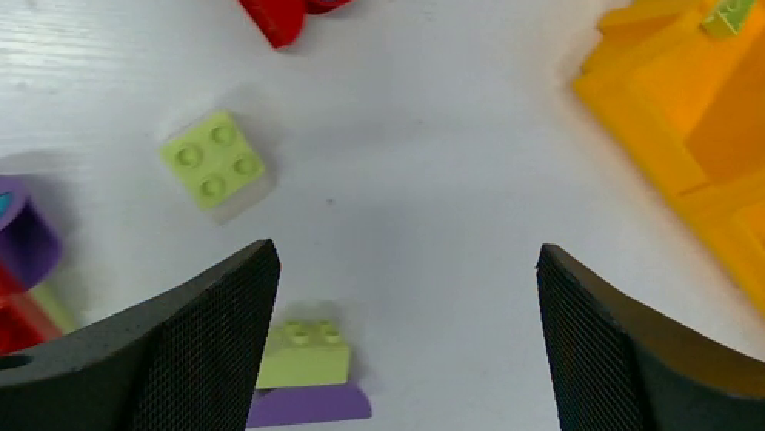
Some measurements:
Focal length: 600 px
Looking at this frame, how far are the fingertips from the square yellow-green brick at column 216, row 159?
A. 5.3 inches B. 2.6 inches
A

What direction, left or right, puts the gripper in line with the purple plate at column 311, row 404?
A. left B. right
A

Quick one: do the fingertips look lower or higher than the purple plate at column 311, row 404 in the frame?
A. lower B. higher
B

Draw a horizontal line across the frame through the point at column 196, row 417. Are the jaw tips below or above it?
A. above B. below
A

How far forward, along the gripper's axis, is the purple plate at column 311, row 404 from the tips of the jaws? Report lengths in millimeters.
19 millimeters.

